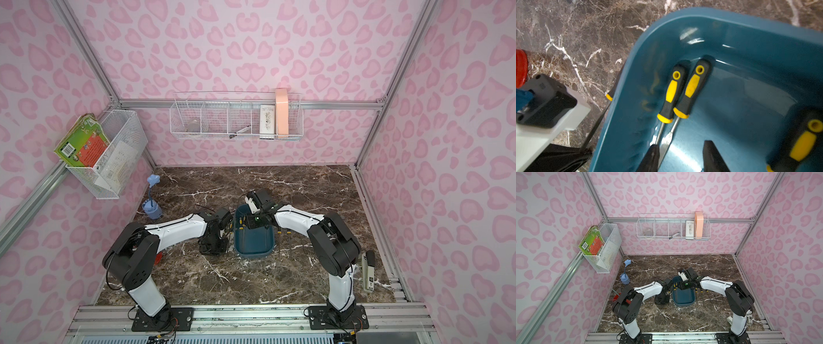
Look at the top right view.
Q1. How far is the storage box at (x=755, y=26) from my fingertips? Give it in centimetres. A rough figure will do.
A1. 9 centimetres

